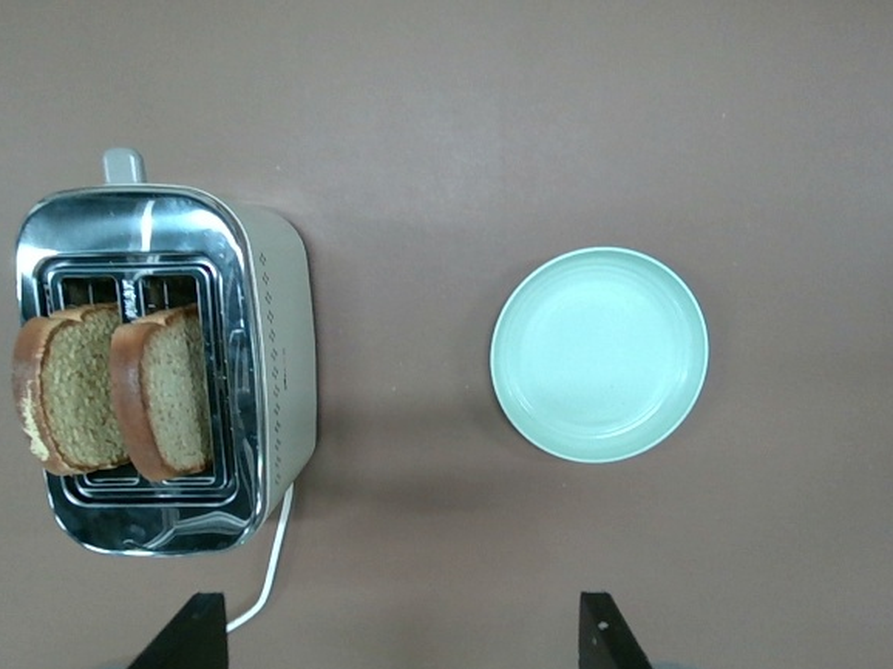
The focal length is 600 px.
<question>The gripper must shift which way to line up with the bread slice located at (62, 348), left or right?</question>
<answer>My answer: left.</answer>
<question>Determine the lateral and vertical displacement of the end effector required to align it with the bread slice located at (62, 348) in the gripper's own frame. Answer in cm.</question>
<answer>To center the bread slice located at (62, 348) on the tool axis, the gripper moves 21.9 cm to the left and 6.3 cm up.</answer>
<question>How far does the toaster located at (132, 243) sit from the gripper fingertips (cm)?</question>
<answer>31.4 cm from the fingertips.</answer>
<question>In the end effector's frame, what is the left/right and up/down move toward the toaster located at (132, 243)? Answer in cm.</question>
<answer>The alignment correction needed for the toaster located at (132, 243) in gripper coordinates is 18.5 cm to the left and 12.7 cm up.</answer>
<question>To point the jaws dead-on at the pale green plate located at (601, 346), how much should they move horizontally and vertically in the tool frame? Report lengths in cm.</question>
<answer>In the gripper frame, pointing the fingers straight at the pale green plate located at (601, 346) calls for a shift of 15.8 cm to the right and 5.6 cm up.</answer>
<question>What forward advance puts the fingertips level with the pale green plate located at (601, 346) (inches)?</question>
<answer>The pale green plate located at (601, 346) is 15.9 in ahead.</answer>
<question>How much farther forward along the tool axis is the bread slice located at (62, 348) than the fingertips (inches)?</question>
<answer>7.8 in or so.</answer>
